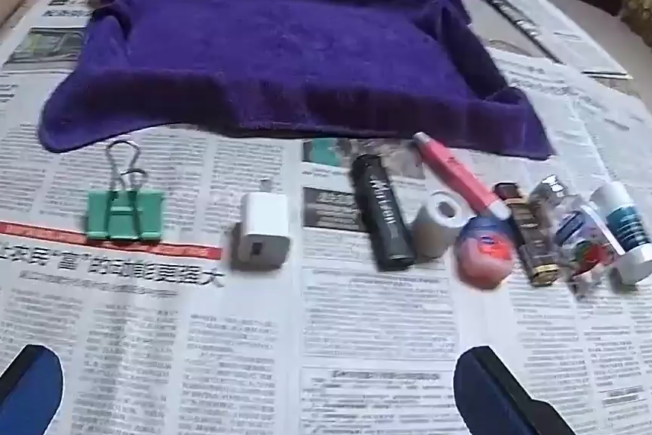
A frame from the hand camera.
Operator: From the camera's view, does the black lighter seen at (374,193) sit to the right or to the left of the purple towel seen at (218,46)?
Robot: right
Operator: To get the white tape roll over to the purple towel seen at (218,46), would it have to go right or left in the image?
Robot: left
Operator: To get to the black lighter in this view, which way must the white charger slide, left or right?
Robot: right
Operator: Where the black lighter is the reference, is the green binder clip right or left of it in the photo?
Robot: left
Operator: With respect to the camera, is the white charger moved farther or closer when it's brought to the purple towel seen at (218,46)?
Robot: farther
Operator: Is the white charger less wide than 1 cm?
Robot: no
